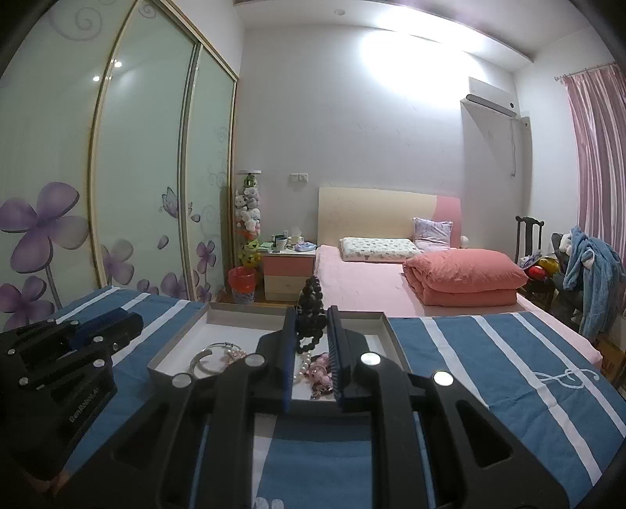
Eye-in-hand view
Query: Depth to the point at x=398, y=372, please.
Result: In camera coordinates, the point at x=398, y=372 has a depth of 0.07 m.
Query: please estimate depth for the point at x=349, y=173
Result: The point at x=349, y=173 has a depth from the camera of 2.16 m.
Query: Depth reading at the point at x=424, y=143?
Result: The depth at the point at x=424, y=143 is 2.03 m.
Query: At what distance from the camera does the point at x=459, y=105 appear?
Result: The point at x=459, y=105 appears at a camera distance of 1.89 m.
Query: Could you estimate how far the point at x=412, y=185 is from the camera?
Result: The depth at the point at x=412, y=185 is 2.14 m.
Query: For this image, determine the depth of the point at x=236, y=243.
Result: The point at x=236, y=243 lies at roughly 2.28 m from the camera.
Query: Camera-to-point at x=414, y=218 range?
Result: From where the picture was taken, the point at x=414, y=218 is about 2.11 m away.
